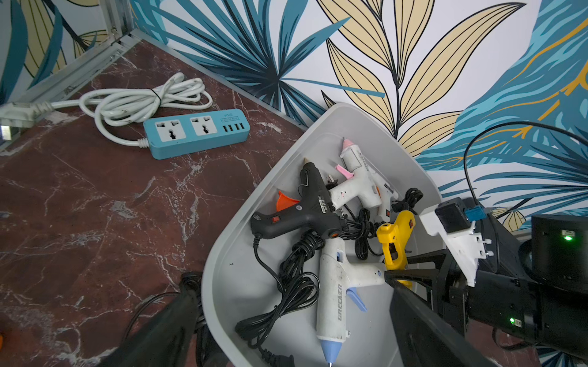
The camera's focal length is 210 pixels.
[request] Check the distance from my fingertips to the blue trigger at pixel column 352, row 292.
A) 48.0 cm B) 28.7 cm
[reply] B
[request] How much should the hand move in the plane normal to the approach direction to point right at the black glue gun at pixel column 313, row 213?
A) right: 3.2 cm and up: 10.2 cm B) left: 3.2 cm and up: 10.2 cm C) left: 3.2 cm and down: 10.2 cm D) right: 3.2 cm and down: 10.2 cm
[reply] D
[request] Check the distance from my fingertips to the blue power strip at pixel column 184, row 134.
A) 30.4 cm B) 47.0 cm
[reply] A
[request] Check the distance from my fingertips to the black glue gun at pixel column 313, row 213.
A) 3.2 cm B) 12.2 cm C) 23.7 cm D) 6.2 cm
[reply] C
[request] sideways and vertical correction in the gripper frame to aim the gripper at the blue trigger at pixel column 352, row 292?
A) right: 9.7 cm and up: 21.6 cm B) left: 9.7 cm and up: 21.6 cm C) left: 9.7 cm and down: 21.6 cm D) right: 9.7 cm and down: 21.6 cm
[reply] D
